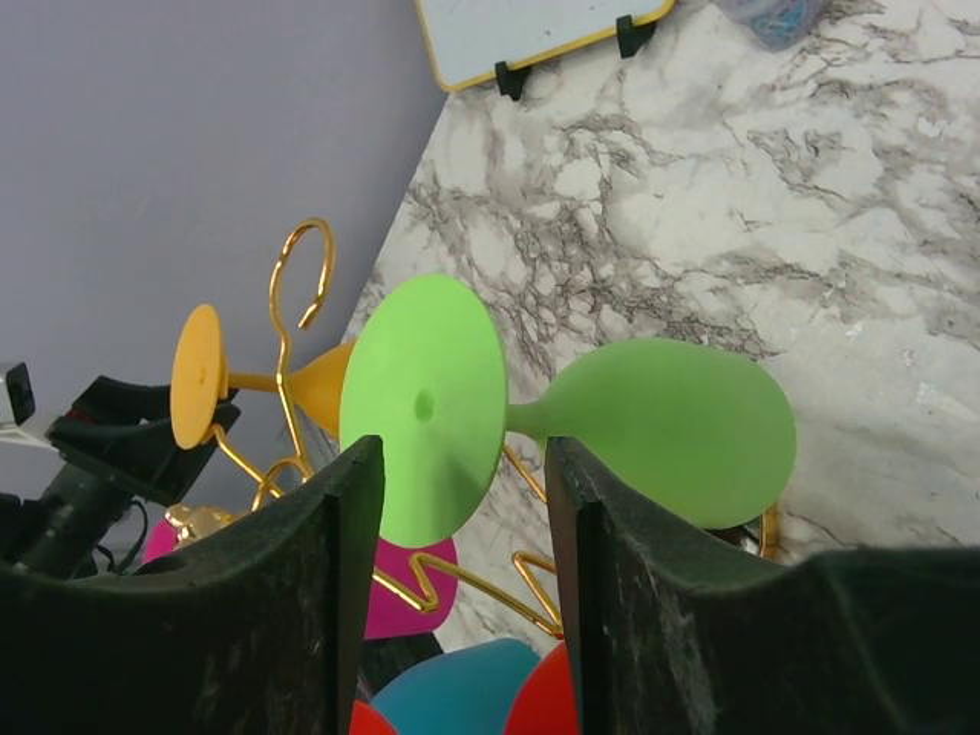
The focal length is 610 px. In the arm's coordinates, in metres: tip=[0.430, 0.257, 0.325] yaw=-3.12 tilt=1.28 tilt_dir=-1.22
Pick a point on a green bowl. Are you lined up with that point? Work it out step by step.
Green bowl: pixel (674, 431)
Where the gripper would land if it went straight down: (470, 444)
Offset right in the image ≈ 0.004 m
Offset up in the image ≈ 0.012 m
Image right, in the arm's axes = (cos(yaw), sin(yaw)) = (cos(-3.12), sin(-3.12)) = (-1.000, -0.022)
Image up, in the arm's axes = (-sin(yaw), cos(yaw)) = (0.022, -1.000)
Move = offset right × image right + offset up × image up = 0.004 × (-1.000, -0.022) + 0.012 × (0.022, -1.000) = (-0.004, -0.012) m
New position = tip + move = (0.430, 0.257) + (-0.004, -0.012) = (0.426, 0.245) m
Distance to move = √((-0.004)² + (-0.012)²) = 0.013 m
Lined up (within 0.02 m)? 0.013 < 0.02, so yes
